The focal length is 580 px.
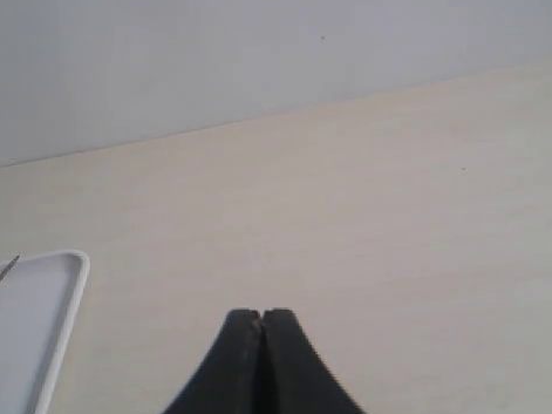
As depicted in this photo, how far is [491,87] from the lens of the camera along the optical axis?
0.651 m

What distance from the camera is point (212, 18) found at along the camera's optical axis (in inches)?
23.82

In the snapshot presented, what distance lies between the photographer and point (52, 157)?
684 millimetres

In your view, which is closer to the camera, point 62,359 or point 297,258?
point 62,359

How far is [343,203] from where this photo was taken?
50.8cm

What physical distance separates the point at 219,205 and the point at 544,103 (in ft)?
1.140

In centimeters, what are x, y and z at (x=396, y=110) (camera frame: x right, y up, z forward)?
(13.4, 10.7, 64.2)

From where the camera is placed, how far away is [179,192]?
56.7 centimetres

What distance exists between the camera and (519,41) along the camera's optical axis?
2.146 feet

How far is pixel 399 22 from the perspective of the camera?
0.627 meters

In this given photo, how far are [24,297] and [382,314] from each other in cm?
27.6

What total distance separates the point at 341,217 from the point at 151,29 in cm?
29.6

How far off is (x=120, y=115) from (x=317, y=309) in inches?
14.77

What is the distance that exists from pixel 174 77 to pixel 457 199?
0.337 meters

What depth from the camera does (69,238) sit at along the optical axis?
1.736 ft

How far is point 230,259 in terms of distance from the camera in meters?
0.466

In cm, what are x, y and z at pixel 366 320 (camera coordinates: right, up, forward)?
(6.0, -7.5, 38.9)

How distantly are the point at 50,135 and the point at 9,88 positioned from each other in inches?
2.67

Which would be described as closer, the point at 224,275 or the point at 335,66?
the point at 224,275

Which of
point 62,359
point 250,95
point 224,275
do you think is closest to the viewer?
point 62,359

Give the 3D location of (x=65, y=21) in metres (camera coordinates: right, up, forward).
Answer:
(-0.220, 0.193, 0.594)

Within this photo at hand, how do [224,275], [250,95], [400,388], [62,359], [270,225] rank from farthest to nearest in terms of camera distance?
[250,95] > [270,225] > [224,275] > [62,359] > [400,388]
